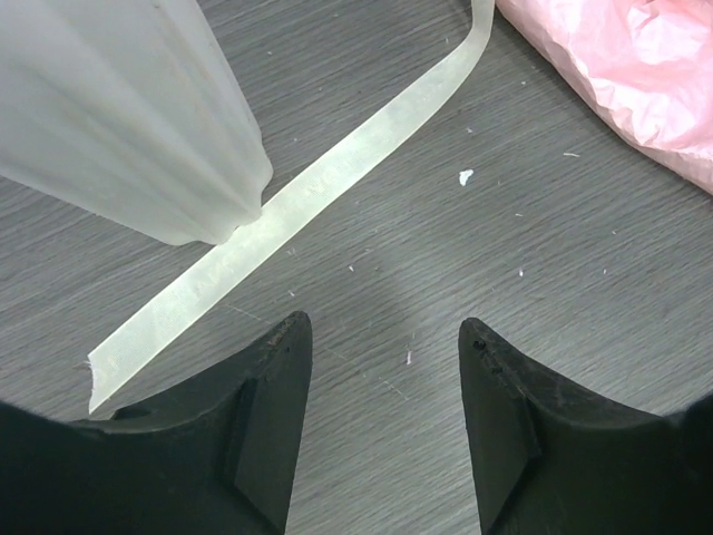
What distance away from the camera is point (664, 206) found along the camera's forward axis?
0.269 m

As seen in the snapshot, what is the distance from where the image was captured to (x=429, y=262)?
26.4 centimetres

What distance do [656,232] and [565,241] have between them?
2.21 inches

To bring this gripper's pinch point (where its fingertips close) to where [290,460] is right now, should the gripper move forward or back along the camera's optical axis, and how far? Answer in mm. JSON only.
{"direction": "back", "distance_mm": 30}

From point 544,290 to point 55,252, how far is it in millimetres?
264

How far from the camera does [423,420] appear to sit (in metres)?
0.255

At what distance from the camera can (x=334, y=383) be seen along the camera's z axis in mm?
257

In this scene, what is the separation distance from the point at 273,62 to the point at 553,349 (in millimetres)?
224

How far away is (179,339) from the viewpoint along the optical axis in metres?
0.259

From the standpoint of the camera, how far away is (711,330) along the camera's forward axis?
26.1 cm

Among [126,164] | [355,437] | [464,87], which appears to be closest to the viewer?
[126,164]

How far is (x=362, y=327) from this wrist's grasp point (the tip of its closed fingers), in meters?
0.112

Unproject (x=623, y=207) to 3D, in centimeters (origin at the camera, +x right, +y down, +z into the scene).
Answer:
(15.5, -3.5, 26.8)

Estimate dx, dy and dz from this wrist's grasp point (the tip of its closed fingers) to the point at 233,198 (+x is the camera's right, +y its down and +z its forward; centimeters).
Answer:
(-6.3, -5.0, 7.2)

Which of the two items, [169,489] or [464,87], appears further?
[464,87]

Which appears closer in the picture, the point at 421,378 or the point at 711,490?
the point at 711,490

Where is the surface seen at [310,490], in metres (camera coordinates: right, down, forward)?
(-0.024, 0.116, 0.251)

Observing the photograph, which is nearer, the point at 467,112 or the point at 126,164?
the point at 126,164

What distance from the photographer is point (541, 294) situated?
0.263 metres

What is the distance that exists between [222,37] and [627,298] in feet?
0.896

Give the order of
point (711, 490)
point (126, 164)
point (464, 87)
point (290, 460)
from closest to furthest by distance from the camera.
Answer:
point (711, 490) → point (290, 460) → point (126, 164) → point (464, 87)

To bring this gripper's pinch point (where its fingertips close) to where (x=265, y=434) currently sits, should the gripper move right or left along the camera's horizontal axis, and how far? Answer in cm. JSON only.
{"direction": "left", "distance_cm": 2.6}

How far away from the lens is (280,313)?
10.25 inches

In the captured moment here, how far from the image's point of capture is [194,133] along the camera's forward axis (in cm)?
15.6

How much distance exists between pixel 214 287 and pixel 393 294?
0.096 m

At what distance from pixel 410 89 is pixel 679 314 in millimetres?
201

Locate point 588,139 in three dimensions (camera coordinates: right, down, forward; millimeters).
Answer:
(136, -75, 272)
